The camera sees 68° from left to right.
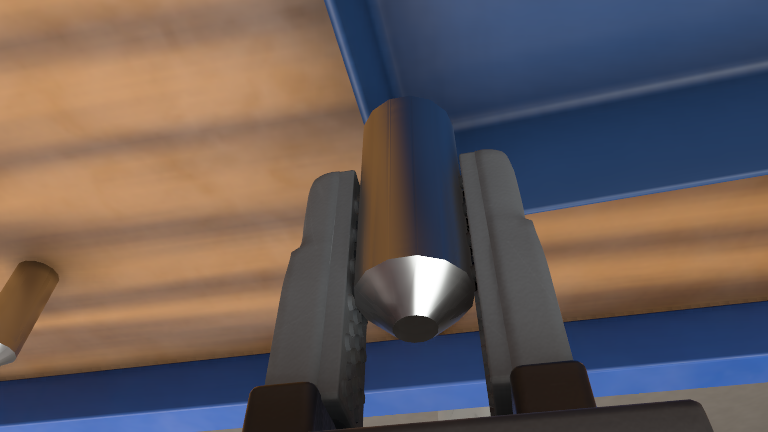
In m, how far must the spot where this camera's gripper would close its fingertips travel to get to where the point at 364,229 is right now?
0.03

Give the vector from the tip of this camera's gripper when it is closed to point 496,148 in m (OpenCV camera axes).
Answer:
(0.038, -0.020, 0.096)

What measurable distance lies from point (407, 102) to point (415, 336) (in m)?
0.06

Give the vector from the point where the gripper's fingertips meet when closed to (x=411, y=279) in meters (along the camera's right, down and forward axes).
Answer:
(-0.002, 0.017, -0.034)

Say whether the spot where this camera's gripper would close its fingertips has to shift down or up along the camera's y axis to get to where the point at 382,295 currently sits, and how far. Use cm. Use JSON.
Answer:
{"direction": "down", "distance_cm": 2.0}

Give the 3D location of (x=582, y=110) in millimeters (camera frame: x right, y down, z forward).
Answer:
(79, -42, 230)

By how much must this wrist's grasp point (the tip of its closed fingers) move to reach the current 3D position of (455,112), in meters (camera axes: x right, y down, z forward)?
(0.023, -0.037, 0.107)

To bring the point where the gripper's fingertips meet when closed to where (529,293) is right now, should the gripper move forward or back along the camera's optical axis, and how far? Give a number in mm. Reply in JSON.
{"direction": "back", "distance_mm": 39}

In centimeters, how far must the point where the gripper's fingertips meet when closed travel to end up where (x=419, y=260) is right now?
3.7

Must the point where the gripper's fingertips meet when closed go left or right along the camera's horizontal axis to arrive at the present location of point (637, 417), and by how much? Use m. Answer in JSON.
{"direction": "right", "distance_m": 0.022}

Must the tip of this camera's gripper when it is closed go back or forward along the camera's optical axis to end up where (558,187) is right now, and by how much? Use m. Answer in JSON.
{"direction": "forward", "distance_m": 0.072}

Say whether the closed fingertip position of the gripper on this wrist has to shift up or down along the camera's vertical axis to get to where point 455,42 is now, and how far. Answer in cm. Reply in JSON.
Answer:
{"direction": "up", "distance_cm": 5.9}

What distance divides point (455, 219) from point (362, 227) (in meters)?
0.02

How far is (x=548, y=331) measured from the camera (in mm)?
86

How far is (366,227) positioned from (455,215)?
0.02 m

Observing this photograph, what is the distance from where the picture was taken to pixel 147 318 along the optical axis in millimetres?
343

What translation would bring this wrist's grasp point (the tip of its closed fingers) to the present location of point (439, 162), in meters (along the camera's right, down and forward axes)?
(0.005, -0.005, -0.013)

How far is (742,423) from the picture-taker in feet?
7.14

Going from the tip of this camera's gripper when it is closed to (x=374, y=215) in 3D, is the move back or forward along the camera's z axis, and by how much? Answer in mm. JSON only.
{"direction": "back", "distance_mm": 23}

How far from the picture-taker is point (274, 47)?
22.2cm
